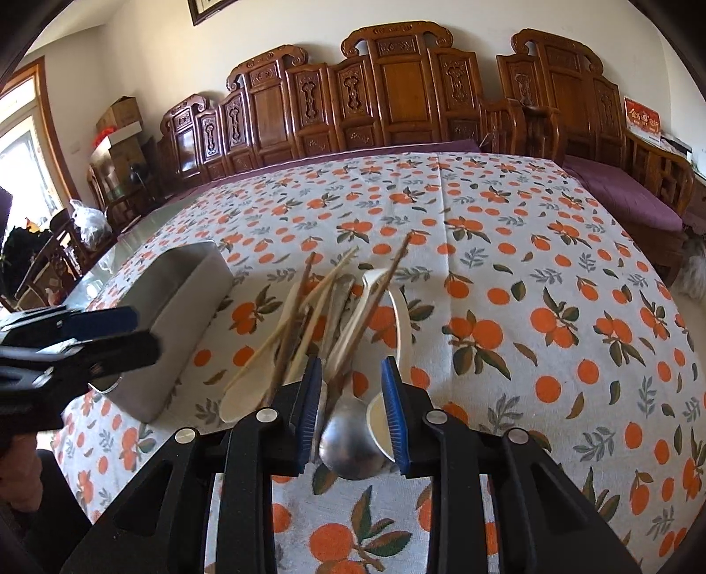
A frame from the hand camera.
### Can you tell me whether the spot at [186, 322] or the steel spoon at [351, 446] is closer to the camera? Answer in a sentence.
The steel spoon at [351, 446] is closest.

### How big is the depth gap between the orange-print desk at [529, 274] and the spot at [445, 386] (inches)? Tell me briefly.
By about 2.2 inches.

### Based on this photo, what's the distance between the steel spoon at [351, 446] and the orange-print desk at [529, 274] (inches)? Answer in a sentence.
It comes to 8.6 inches.

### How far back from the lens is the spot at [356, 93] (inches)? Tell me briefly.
Approximately 40.0 inches.

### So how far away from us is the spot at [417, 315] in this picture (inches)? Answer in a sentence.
That's 8.5 inches.

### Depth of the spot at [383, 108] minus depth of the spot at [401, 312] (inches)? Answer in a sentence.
It's 32.5 inches deeper.

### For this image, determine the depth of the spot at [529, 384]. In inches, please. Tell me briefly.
Depth: 5.9 inches.

